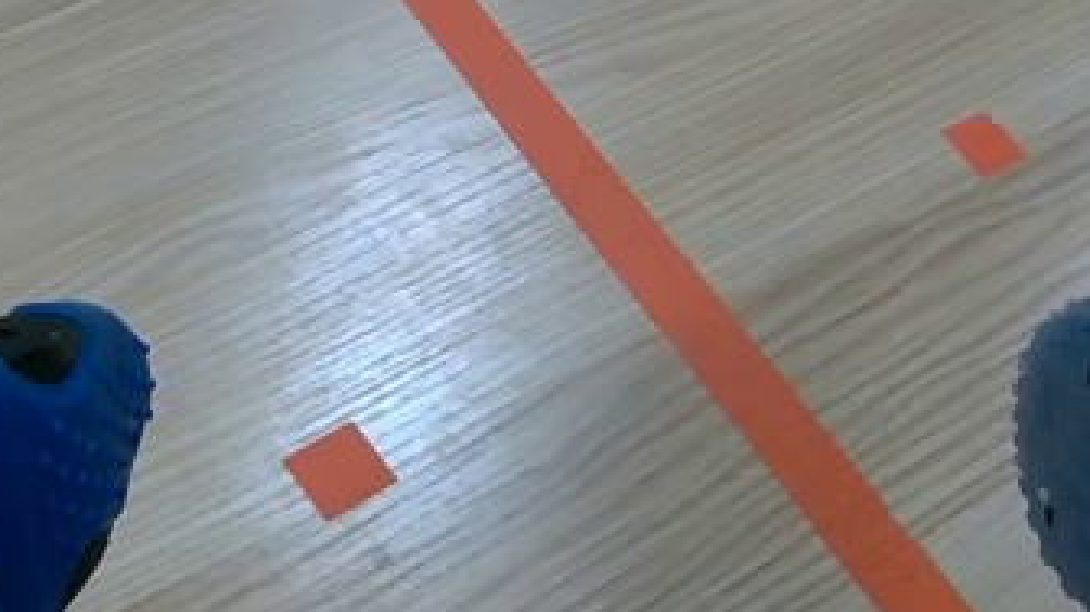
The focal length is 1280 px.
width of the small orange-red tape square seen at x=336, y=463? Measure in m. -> Just about 0.020 m.
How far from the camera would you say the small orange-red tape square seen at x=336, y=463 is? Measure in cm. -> The small orange-red tape square seen at x=336, y=463 sits about 30.8 cm away.
